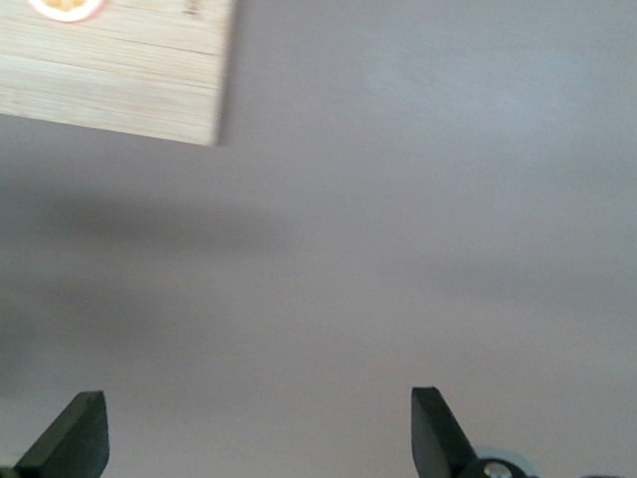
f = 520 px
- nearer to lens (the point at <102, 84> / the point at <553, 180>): point at <102, 84>
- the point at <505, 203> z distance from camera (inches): 16
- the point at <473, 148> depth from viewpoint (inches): 15
